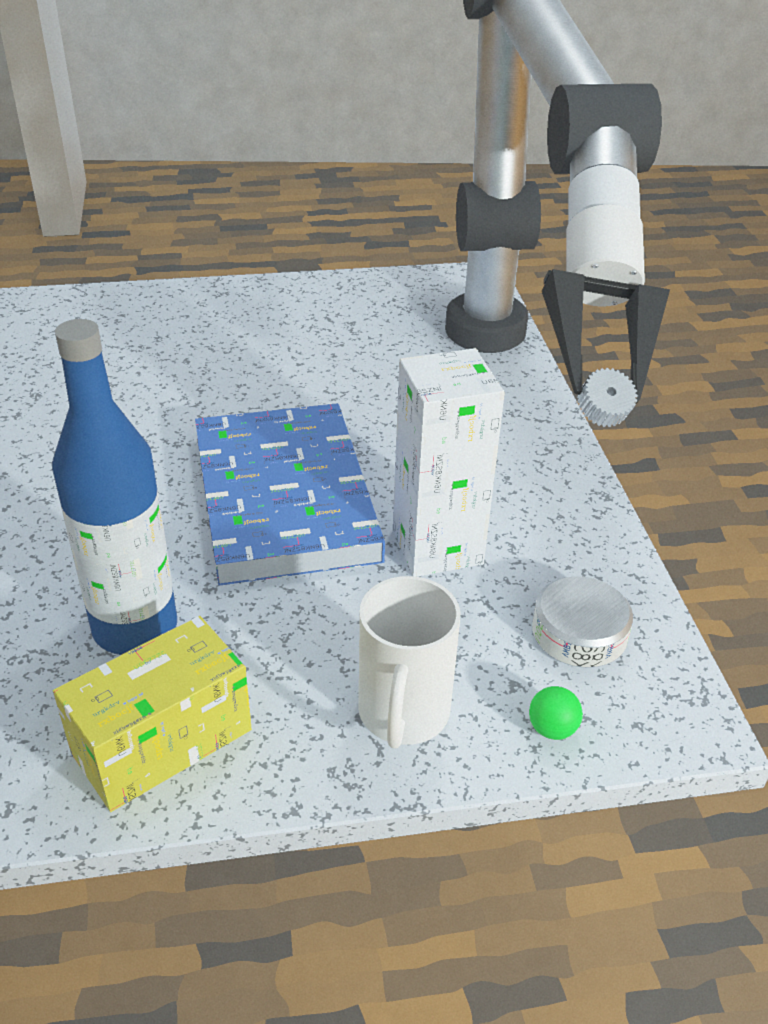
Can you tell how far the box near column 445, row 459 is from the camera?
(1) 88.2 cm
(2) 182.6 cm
(1) 88.2 cm
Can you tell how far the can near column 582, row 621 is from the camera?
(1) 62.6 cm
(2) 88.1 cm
(2) 88.1 cm
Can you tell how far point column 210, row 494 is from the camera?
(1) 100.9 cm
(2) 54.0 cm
(1) 100.9 cm
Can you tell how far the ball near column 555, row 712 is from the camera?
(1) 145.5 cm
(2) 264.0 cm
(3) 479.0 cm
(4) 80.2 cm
(4) 80.2 cm
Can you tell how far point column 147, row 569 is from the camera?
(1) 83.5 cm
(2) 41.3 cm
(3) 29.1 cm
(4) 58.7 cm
(1) 83.5 cm
